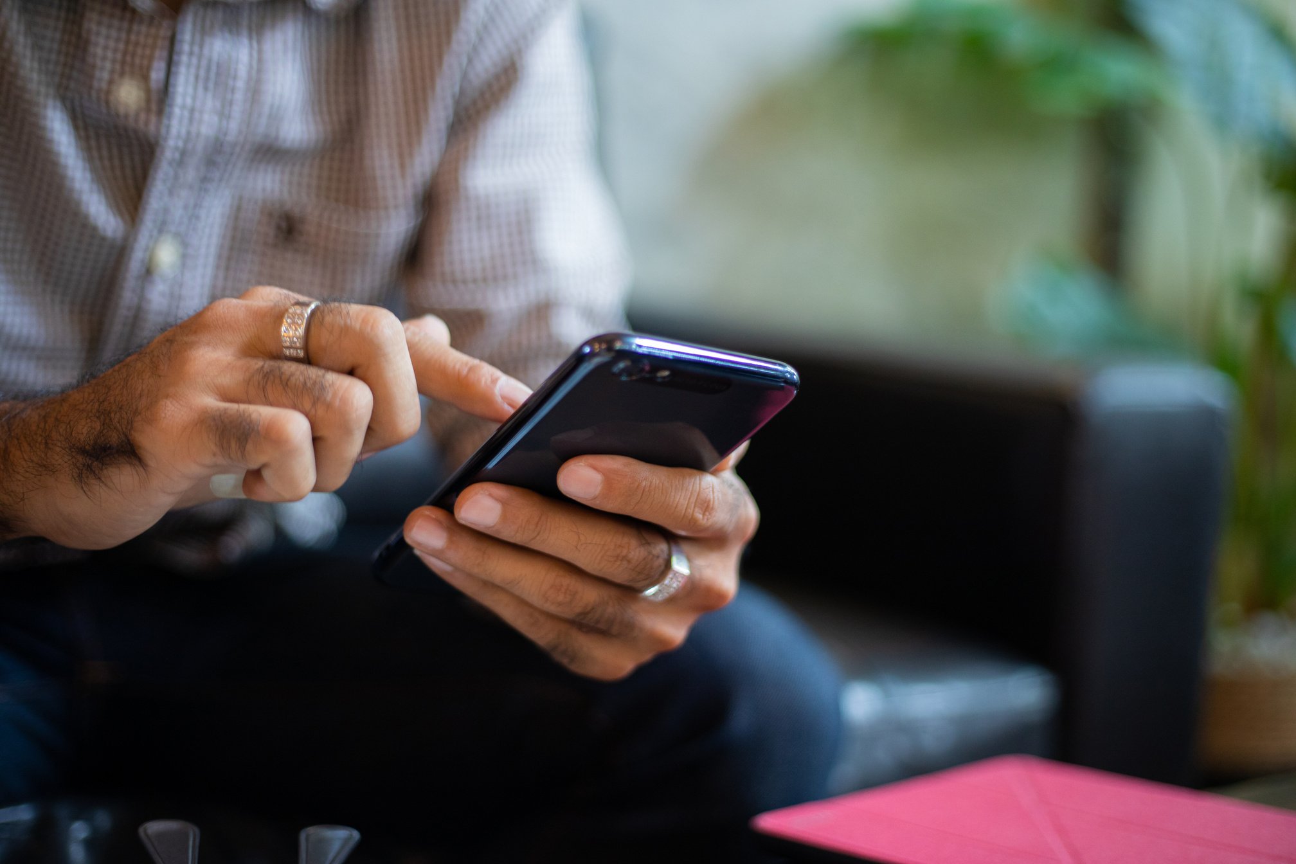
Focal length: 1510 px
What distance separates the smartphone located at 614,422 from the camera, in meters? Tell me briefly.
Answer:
The smartphone located at 614,422 has a depth from the camera of 0.465 meters.
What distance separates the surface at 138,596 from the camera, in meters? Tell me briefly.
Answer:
The surface at 138,596 has a depth from the camera of 0.621 meters.
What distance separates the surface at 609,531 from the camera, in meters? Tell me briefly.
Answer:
The surface at 609,531 has a depth from the camera of 0.501 meters.
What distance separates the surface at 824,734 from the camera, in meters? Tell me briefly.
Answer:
The surface at 824,734 has a depth from the camera of 0.597 meters.
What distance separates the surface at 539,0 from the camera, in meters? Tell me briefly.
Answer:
The surface at 539,0 has a depth from the camera of 0.660 meters.
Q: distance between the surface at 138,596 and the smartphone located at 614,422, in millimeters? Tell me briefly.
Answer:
Going straight from the surface at 138,596 to the smartphone located at 614,422 covers 263 millimeters.
